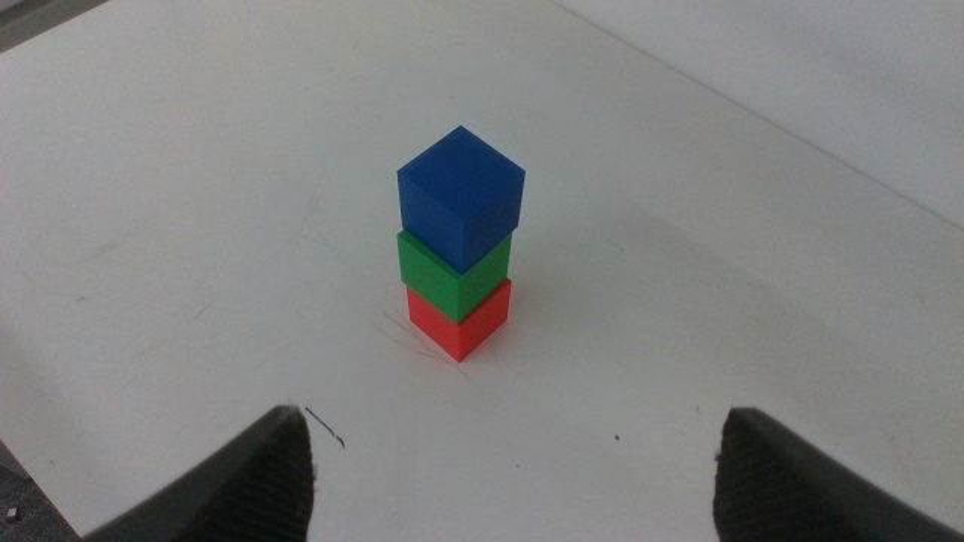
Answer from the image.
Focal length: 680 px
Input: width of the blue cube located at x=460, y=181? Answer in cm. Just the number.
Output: 6.9
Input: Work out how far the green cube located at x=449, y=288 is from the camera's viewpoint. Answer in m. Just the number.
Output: 0.408
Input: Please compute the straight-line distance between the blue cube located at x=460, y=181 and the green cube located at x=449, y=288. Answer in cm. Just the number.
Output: 7.3
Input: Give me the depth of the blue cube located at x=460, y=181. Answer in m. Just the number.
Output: 0.365
